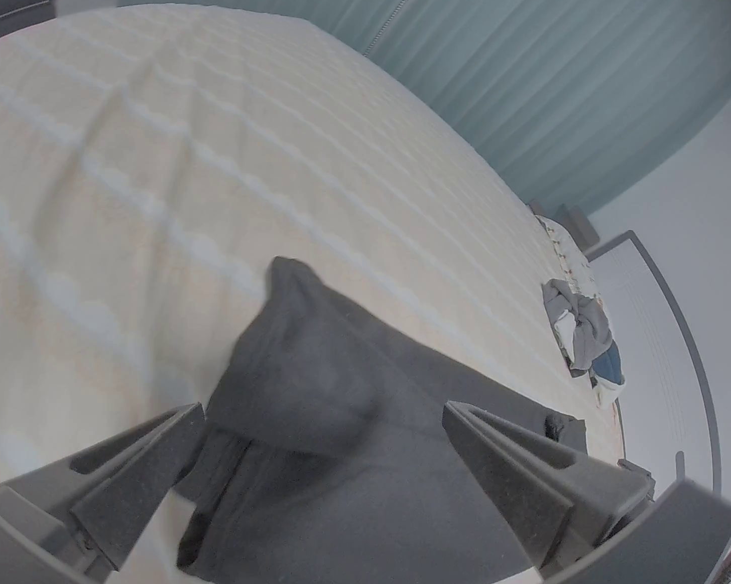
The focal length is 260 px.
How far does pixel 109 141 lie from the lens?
115 mm

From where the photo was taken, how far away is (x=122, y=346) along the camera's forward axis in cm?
9.0

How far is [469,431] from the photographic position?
8.0cm

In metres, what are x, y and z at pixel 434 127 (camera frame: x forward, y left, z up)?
(0.744, -0.234, 0.516)

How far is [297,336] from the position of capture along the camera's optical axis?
0.15 m

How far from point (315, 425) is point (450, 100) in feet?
4.94

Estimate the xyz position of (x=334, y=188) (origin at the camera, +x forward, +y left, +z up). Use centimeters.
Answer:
(25.3, 3.0, 10.5)

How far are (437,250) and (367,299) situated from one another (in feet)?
0.51

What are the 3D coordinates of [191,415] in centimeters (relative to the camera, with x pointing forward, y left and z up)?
(7.5, 6.0, -4.5)

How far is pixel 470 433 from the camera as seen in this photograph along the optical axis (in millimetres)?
79

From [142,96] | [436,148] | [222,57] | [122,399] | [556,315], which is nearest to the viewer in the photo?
[122,399]

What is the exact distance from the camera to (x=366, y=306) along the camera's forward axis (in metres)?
0.21

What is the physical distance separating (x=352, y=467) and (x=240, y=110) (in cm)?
33.2

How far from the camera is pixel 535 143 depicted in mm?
1214

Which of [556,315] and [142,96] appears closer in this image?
[142,96]

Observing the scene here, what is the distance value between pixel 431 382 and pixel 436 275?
130 mm

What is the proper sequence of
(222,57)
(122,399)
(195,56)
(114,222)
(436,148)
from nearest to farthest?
(122,399), (114,222), (195,56), (222,57), (436,148)

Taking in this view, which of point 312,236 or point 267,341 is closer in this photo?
point 267,341

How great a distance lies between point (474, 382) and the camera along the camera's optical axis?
24.9 cm

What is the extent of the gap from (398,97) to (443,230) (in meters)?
0.62

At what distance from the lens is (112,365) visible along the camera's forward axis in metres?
0.08

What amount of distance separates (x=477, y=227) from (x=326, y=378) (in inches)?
17.40

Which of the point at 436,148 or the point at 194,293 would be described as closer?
the point at 194,293
